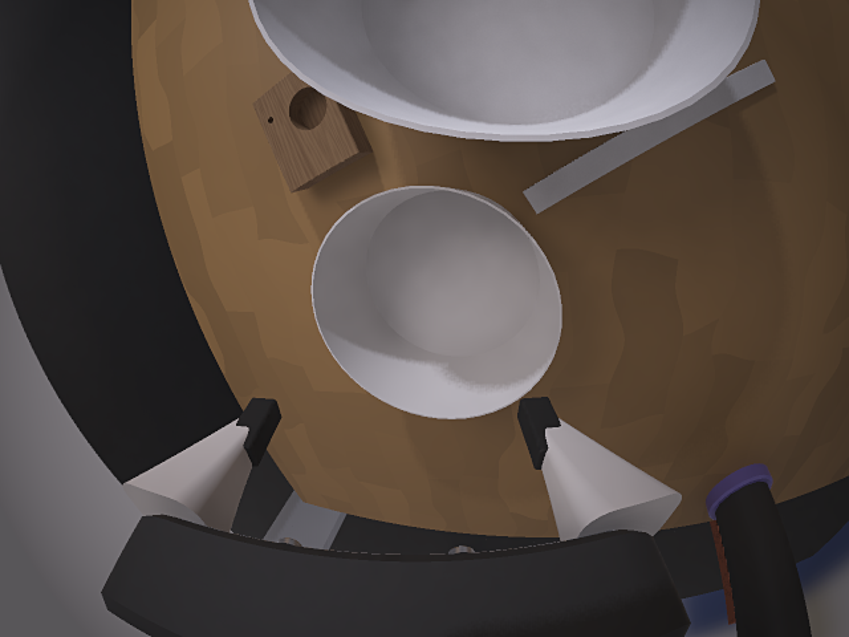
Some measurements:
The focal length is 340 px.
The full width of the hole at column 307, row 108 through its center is 3 cm.
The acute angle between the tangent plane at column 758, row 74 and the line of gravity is 90°.
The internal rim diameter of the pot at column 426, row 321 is 13 cm.
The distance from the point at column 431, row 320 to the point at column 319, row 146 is 14 cm.
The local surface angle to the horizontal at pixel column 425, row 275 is 0°.
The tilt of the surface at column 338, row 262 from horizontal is 82°.
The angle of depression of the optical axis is 58°.
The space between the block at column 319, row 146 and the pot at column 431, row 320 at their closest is 4 cm.
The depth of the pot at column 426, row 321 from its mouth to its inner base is 6 cm.
